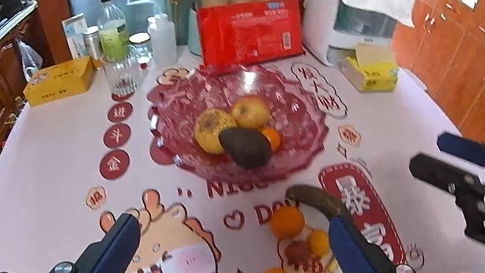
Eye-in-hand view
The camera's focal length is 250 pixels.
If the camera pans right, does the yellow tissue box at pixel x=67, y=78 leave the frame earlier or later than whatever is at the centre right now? earlier
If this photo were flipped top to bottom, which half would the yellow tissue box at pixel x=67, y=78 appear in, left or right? left
